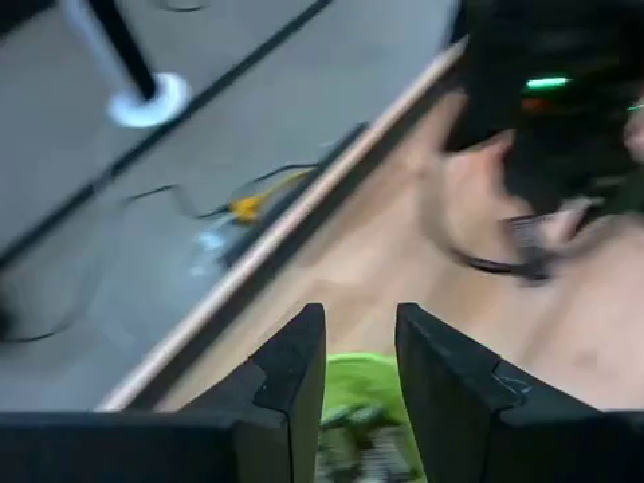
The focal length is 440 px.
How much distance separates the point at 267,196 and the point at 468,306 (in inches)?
46.47

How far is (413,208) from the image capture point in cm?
47.7

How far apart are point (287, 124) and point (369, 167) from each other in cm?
125.7

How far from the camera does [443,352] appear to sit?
0.077 meters

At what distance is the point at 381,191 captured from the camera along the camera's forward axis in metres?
0.491

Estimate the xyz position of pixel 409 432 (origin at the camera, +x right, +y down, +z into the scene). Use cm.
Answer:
(7.1, 15.4, 34.7)

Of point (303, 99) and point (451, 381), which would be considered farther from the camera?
point (303, 99)

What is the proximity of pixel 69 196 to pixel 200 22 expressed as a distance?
1.029m

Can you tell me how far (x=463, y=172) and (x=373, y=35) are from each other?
63.30 inches

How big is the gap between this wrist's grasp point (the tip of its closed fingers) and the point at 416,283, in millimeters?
339

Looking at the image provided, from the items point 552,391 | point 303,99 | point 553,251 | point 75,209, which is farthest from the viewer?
point 303,99

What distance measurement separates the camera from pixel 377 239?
0.464 m

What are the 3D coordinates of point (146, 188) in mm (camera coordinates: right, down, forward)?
(-644, -195, 1598)

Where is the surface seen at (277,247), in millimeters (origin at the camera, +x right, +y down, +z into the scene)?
(-47, 6, 455)

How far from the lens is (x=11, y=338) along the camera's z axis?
1363 millimetres

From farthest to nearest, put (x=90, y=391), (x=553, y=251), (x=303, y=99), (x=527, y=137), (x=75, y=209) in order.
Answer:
(x=303, y=99)
(x=75, y=209)
(x=90, y=391)
(x=553, y=251)
(x=527, y=137)

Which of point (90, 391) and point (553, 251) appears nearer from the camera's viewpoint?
point (553, 251)

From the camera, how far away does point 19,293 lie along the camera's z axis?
1.440 m

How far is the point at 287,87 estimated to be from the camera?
69.97 inches

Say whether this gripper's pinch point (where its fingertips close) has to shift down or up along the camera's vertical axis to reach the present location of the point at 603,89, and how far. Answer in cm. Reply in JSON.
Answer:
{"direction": "up", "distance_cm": 11.0}

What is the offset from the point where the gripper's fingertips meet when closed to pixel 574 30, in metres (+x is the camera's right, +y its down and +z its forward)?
(0.115, -0.125, 0.104)

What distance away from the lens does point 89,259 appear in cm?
147.7

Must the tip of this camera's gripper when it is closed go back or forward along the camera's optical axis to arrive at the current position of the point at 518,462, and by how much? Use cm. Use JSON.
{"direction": "back", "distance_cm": 5.8}

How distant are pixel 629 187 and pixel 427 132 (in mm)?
263

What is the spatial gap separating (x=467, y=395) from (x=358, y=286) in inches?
14.89

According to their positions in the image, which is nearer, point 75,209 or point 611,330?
point 611,330

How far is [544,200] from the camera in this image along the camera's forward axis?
27.4 centimetres
